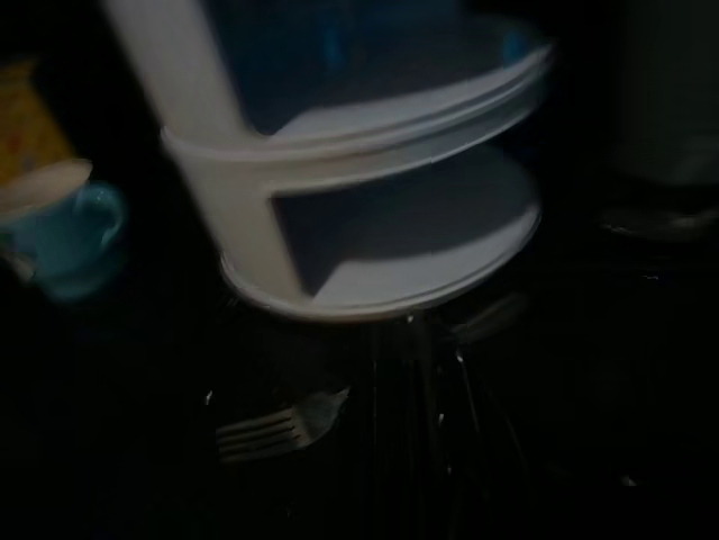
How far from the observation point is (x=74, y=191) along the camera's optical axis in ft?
1.121

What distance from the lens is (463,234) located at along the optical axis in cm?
30.0

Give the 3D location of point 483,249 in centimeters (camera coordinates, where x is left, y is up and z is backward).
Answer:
(-7.4, 1.2, -28.8)

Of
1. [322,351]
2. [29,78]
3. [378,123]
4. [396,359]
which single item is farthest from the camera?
[29,78]

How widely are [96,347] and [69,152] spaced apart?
168 millimetres

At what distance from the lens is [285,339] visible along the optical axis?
0.928 ft

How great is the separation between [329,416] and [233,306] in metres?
0.125

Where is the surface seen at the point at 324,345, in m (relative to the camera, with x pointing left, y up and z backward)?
(0.024, -0.046, -0.272)

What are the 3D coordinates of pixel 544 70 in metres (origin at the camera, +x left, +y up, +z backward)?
(-0.094, 0.104, -0.242)

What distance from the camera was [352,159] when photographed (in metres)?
0.220

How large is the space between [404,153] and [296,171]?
0.053 m

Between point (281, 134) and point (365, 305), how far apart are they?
0.107 meters

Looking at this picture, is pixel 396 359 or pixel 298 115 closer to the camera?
pixel 396 359

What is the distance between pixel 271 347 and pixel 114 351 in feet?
0.384

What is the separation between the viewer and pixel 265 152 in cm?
22.2

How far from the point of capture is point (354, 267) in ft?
0.969

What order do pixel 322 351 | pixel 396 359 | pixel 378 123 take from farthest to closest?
1. pixel 322 351
2. pixel 378 123
3. pixel 396 359

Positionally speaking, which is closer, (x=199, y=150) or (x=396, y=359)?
(x=396, y=359)

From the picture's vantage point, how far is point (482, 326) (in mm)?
258

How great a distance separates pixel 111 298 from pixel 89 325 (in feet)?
0.095

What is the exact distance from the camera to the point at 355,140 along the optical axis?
0.221m

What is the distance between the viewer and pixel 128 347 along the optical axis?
0.310 m

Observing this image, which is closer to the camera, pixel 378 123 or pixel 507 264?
pixel 378 123
